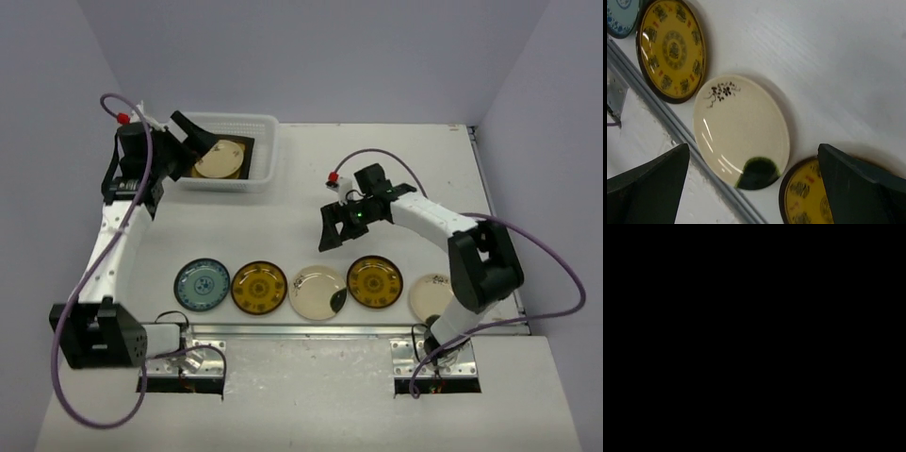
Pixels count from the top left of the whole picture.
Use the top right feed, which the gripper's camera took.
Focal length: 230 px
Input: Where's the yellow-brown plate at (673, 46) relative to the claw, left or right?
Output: left
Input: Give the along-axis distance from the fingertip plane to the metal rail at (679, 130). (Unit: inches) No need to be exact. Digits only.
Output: 6
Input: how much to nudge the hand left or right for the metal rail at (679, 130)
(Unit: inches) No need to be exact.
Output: left: 5
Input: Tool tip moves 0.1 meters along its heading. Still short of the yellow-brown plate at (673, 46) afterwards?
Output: yes
